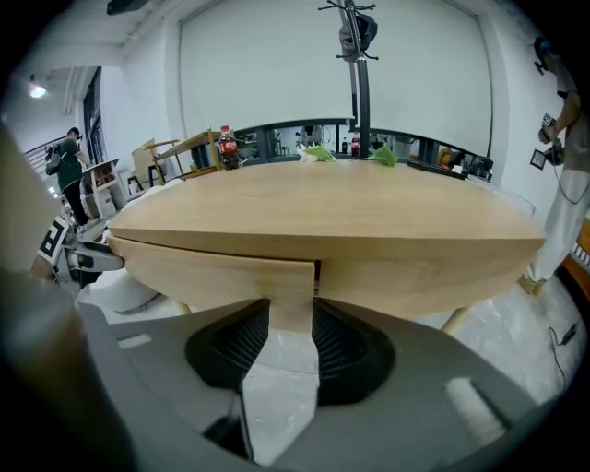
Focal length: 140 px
What depth would a depth sensor at the camera report for the point at (228, 141)? A rough figure will do. Answer in a sentence.
The camera is 407 mm from the point at (228, 141).
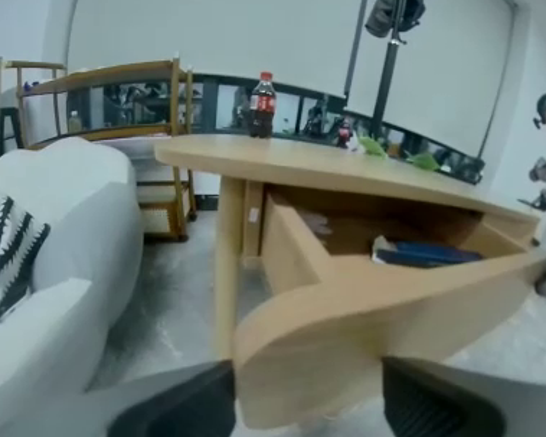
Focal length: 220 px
What depth would a depth sensor at the camera report for the point at (262, 131)? A rough figure will do. Answer in a sentence.
The camera is 524 mm from the point at (262, 131).
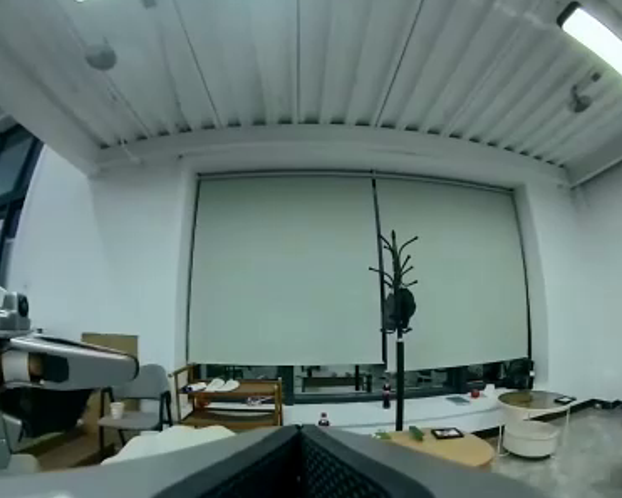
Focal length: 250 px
What depth would a depth sensor at the camera report for the point at (351, 193)? A rough figure will do. Answer in a sentence.
The camera is 2438 mm from the point at (351, 193).
